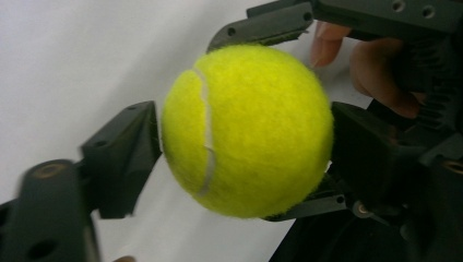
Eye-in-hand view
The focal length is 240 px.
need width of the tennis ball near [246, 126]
6.7 centimeters
